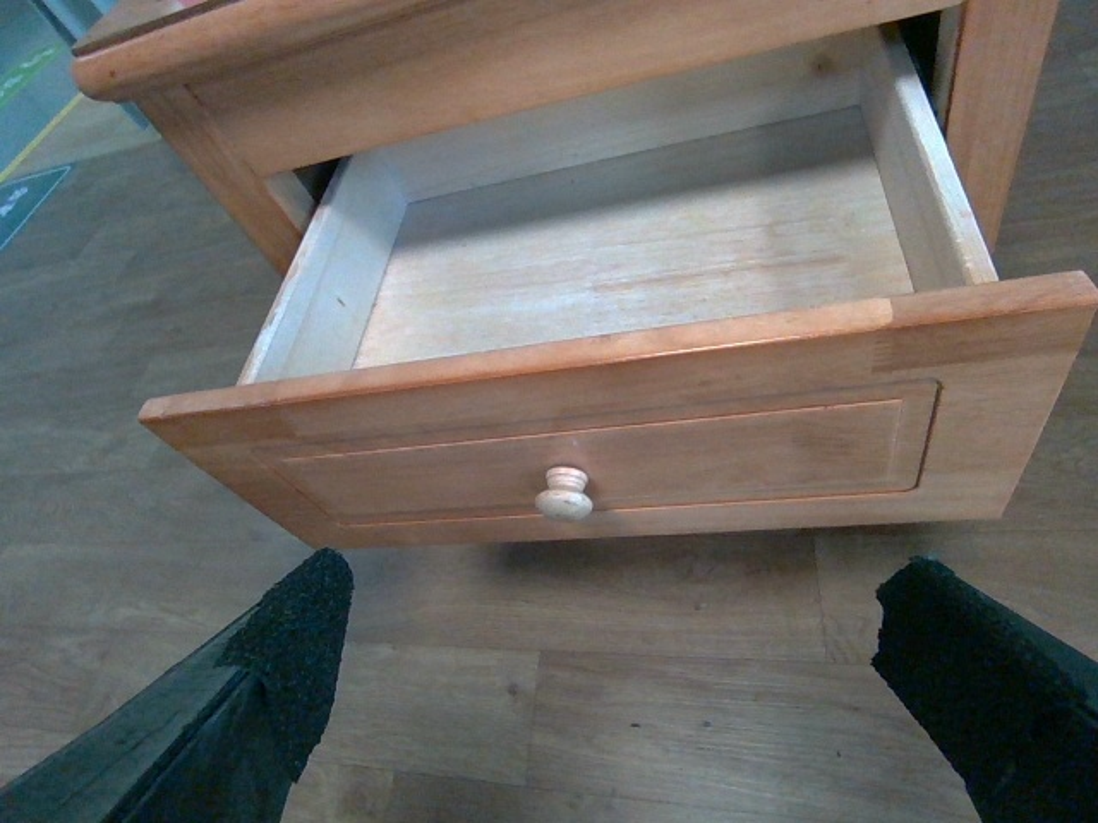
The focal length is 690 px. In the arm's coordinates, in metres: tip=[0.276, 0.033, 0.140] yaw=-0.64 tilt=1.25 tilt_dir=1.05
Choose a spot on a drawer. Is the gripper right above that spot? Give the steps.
Drawer: pixel (707, 290)
Going straight down, the gripper lands: below the picture
Offset right in the picture ≈ 0.024 m
Offset up in the picture ≈ 0.261 m
Picture right, in the arm's axes = (cos(yaw), sin(yaw)) = (cos(-0.64), sin(-0.64)) = (0.802, -0.597)
Picture up, in the arm's axes = (-sin(yaw), cos(yaw)) = (0.597, 0.802)
Move = offset right × picture right + offset up × picture up = 0.024 × (0.802, -0.597) + 0.261 × (0.597, 0.802) = (0.175, 0.195) m
Goal = tip + move = (0.276, 0.033) + (0.175, 0.195) = (0.451, 0.228) m
Length of the move = √(0.175² + 0.195²) = 0.262 m
Lined up (within 0.02 m)? 0.262 ≥ 0.02, so no
